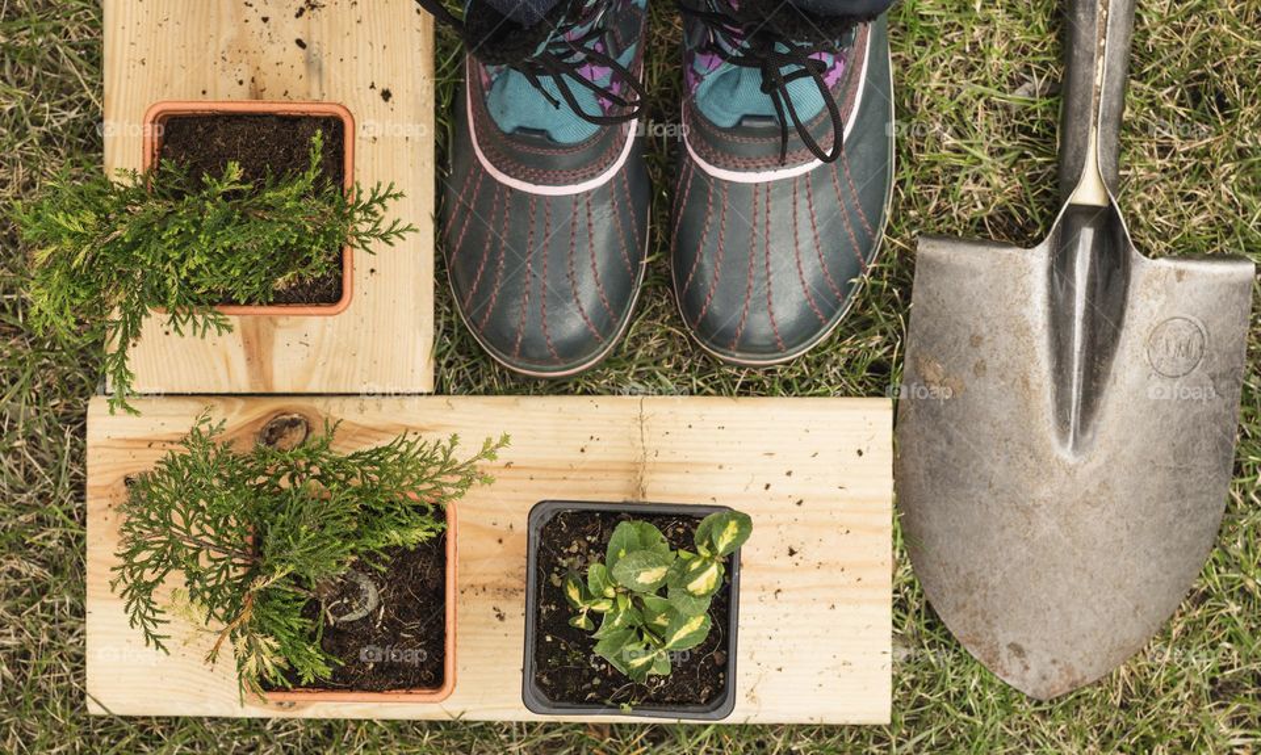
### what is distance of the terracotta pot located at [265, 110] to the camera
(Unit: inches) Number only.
31.9

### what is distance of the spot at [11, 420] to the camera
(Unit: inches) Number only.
36.2

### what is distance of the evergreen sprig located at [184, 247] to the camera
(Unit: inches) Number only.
27.3

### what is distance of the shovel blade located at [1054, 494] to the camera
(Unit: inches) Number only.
34.5

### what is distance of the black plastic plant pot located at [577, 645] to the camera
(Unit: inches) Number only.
31.6

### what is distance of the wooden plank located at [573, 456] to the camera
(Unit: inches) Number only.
34.1

